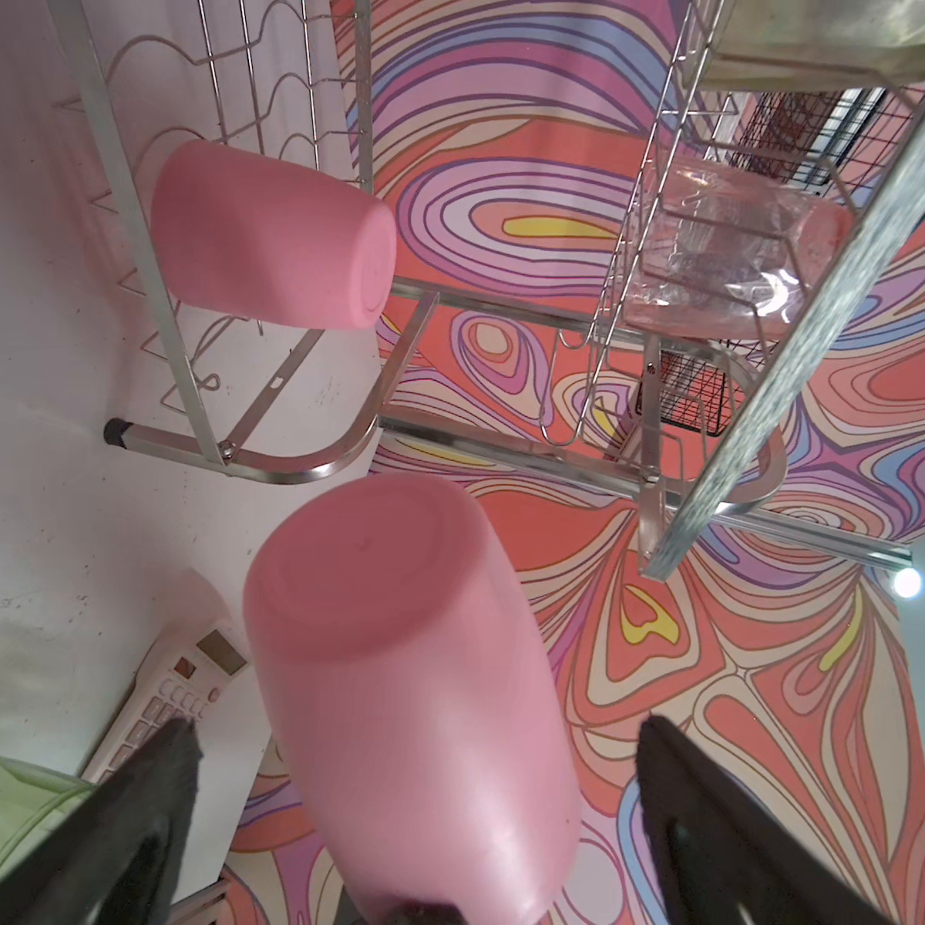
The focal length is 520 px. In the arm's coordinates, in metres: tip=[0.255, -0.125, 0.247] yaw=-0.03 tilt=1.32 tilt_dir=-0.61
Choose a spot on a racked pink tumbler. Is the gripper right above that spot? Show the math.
Racked pink tumbler: at (276, 245)
Going straight down, the gripper lands: left of the image
Offset right in the image ≈ 0.171 m
Offset up in the image ≈ -0.052 m
Image right, in the arm's axes = (cos(yaw), sin(yaw)) = (cos(-0.03), sin(-0.03)) = (1.000, -0.030)
Image up, in the arm's axes = (-sin(yaw), cos(yaw)) = (0.030, 1.000)
Move = offset right × image right + offset up × image up = 0.171 × (1.000, -0.030) + (-0.052) × (0.030, 1.000) = (0.169, -0.057) m
Goal = tip + move = (0.255, -0.125) + (0.169, -0.057) = (0.424, -0.182) m
Length of the move = √(0.169² + (-0.057)²) = 0.178 m
Lined up (within 0.02 m)? 0.178 ≥ 0.02, so no
